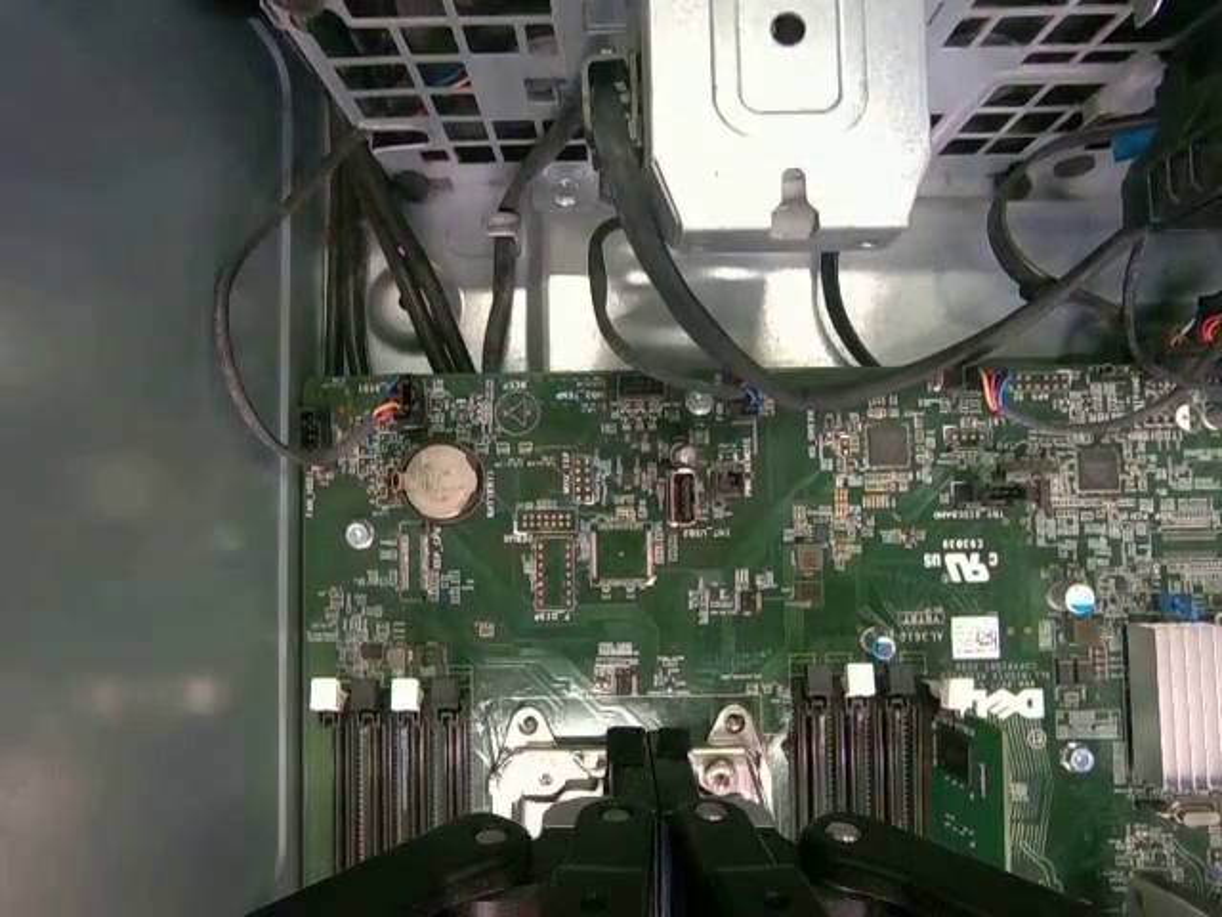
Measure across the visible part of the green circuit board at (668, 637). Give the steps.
True size ≈ 22.5 cm
Endpoints: (304, 631), (1125, 645)
Size in the image = √((1125 − 304)² + (645 − 631)²) = 821 px
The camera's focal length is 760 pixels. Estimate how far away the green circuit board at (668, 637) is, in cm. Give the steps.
Depth = focal length × true size / size in the image = 760 × 22.5 / 821 = 20.8 cm
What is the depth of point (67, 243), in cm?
12.2
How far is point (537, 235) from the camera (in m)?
0.227
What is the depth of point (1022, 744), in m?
0.204
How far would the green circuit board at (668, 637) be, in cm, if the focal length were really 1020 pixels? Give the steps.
Depth = focal length × true size / size in the image = 1020 × 22.5 / 821 = 28.0 cm
